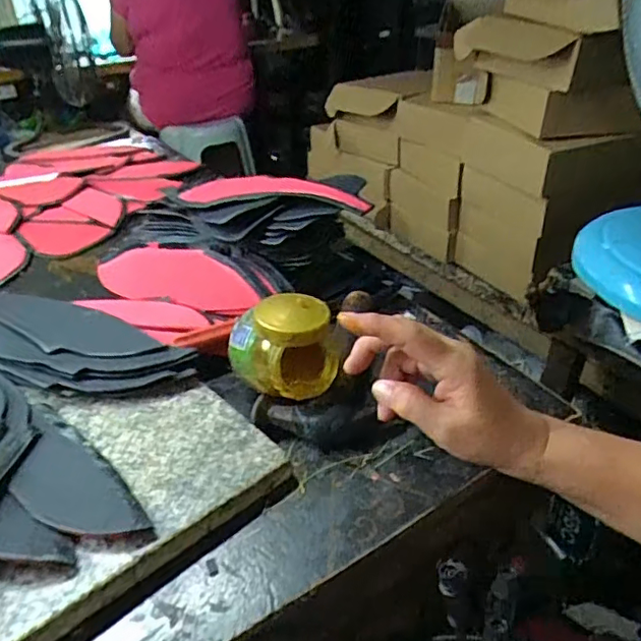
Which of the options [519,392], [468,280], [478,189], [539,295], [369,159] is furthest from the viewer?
[369,159]

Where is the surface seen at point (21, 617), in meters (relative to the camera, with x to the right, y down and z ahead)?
(-0.159, 0.158, 0.304)

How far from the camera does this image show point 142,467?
38.9 cm

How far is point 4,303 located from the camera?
55.3 centimetres

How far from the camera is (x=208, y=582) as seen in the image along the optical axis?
0.34 meters

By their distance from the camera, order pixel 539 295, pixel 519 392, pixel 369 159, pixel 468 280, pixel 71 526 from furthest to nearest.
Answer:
pixel 369 159, pixel 468 280, pixel 539 295, pixel 519 392, pixel 71 526

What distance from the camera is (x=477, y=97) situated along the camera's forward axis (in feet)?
3.60

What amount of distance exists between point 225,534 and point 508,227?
890 millimetres

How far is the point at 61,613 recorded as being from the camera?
307mm

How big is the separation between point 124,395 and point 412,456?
0.23 m

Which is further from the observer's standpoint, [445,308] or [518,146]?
[445,308]

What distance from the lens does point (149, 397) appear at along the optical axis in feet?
1.47

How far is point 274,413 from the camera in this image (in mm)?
423

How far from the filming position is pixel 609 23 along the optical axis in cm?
86.1

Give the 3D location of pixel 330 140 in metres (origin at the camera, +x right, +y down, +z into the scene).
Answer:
(0.024, -0.448, 1.427)

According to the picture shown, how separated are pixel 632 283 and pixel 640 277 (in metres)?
0.01

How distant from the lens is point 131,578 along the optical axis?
13.05 inches

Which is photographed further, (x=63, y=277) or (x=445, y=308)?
(x=445, y=308)

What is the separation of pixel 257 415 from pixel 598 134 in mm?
751

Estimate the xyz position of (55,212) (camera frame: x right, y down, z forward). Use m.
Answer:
(-0.376, -0.154, 0.812)

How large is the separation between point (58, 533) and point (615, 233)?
2.404 ft

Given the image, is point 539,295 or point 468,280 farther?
point 468,280

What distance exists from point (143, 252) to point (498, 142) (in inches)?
29.47
